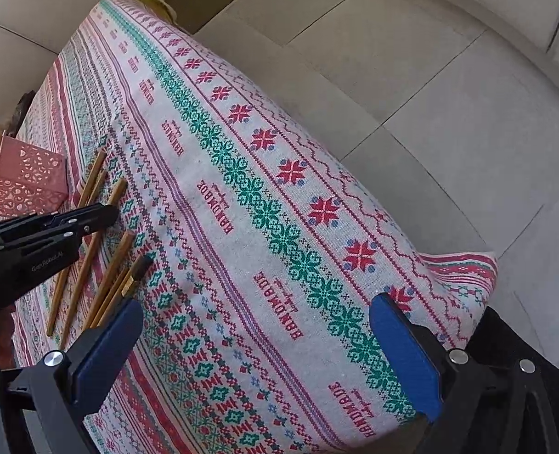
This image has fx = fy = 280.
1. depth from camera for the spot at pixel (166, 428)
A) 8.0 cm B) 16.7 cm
B
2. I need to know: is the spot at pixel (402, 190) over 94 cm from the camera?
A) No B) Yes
A
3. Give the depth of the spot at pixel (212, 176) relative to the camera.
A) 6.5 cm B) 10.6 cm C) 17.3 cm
C
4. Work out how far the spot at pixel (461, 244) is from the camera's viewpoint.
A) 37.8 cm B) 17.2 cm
A
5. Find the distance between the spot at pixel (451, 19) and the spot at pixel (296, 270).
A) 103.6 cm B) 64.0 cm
B
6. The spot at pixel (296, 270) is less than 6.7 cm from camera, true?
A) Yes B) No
B
